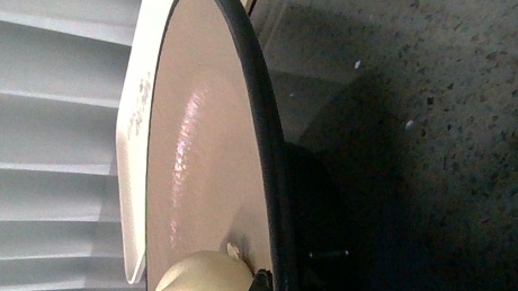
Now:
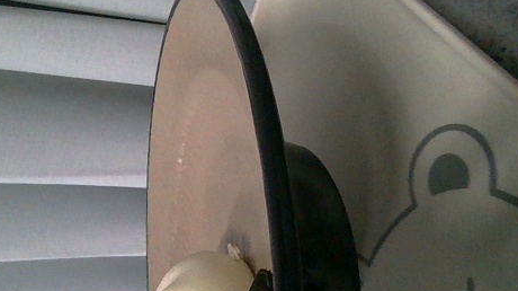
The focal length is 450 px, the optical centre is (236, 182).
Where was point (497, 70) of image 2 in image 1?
out of view
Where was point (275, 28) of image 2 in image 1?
out of view
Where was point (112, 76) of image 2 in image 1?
out of view
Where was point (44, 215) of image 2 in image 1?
[24, 57]
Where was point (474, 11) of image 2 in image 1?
out of view
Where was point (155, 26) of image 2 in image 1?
out of view
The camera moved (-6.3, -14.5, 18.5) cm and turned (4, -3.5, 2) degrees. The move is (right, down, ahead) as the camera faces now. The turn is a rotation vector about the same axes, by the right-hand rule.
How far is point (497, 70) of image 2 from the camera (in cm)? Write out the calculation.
Match in image 1: out of view, so can't triangulate
Depth by eye ≈ 11.7 cm
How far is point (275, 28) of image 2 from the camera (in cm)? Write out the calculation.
Match in image 1: out of view, so can't triangulate
Depth by eye ≈ 26.1 cm
